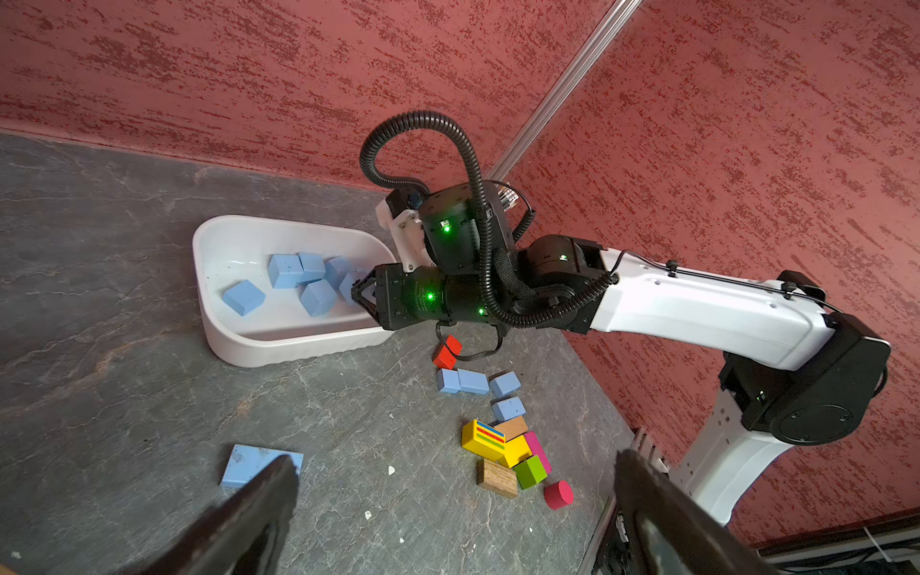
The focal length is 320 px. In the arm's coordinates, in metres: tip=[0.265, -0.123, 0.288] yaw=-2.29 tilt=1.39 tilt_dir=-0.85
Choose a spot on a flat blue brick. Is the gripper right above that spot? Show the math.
Flat blue brick: at (248, 462)
Spot straight below the gripper: below the image
Gap right in the image ≈ -0.040 m
Gap up in the image ≈ 0.086 m
Image right, in the arm's axes = (cos(yaw), sin(yaw)) = (cos(-2.29), sin(-2.29)) = (-0.659, -0.752)
Image up, in the arm's axes = (-sin(yaw), cos(yaw)) = (0.752, -0.659)
Move = gap right × image right + gap up × image up = -0.040 × (-0.659, -0.752) + 0.086 × (0.752, -0.659) = (0.091, -0.027) m
Target = tip + move = (0.265, -0.123) + (0.091, -0.027) = (0.356, -0.150) m
Distance to move = √(0.091² + (-0.027)²) = 0.095 m
Lined up (within 0.02 m)? 0.095 ≥ 0.02, so no
